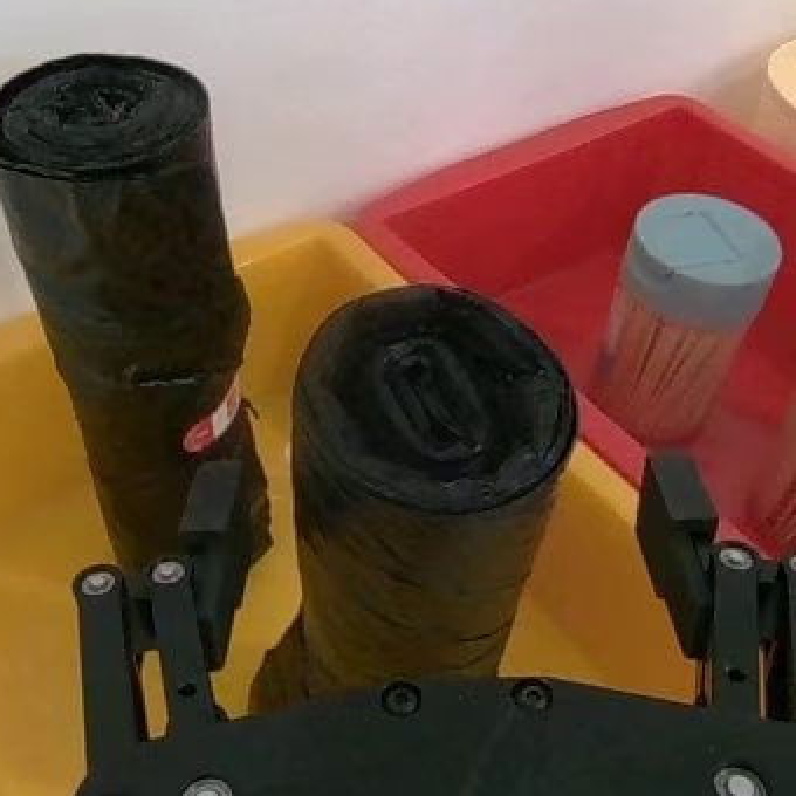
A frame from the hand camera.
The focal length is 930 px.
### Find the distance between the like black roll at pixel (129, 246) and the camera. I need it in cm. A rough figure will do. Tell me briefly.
Looks like 19 centimeters.

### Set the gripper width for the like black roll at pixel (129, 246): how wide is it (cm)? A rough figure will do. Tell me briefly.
Somewhere near 5 centimeters.

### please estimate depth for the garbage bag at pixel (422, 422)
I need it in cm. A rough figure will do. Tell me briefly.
Roughly 14 centimeters from the viewpoint.

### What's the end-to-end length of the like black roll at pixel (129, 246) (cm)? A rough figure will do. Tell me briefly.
Around 12 centimeters long.

